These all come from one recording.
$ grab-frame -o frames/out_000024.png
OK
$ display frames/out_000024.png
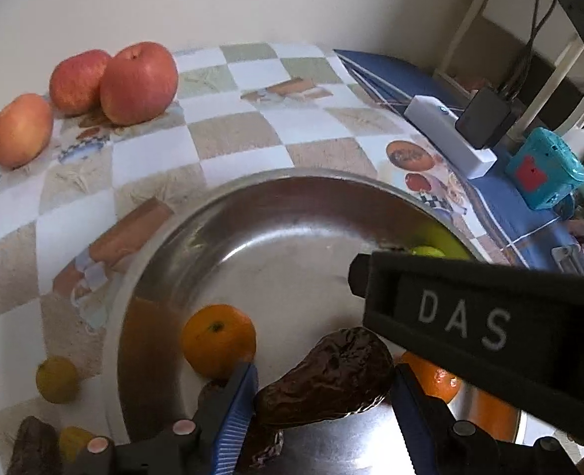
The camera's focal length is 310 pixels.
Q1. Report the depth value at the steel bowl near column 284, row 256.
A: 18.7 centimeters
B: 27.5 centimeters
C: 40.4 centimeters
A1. A

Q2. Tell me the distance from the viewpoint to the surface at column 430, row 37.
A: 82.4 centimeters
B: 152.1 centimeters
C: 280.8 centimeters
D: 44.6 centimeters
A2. D

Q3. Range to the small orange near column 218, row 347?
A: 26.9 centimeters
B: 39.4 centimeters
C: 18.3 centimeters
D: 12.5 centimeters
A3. D

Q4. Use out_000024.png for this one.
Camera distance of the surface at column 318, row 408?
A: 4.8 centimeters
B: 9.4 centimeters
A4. B

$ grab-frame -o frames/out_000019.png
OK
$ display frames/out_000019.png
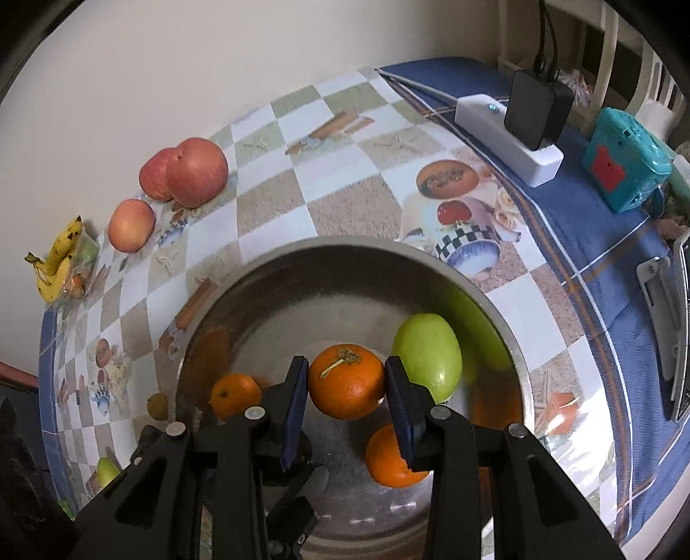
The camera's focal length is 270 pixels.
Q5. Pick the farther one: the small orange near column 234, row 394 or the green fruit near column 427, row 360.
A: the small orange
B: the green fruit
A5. A

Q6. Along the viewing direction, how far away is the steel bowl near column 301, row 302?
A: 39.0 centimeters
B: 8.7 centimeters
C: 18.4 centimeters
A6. C

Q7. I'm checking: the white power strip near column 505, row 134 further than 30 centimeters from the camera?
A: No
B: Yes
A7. A

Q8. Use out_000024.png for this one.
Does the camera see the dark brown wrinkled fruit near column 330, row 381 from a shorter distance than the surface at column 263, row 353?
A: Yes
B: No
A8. A

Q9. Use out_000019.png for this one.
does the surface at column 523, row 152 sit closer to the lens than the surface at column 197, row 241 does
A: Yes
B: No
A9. A

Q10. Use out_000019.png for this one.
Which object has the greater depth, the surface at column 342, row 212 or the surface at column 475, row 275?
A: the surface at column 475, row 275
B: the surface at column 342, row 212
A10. B

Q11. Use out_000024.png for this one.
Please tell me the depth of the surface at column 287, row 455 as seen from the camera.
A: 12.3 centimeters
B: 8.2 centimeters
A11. A

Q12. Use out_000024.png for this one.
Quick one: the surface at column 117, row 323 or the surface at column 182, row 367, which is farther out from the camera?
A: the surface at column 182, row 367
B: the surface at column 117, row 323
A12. A

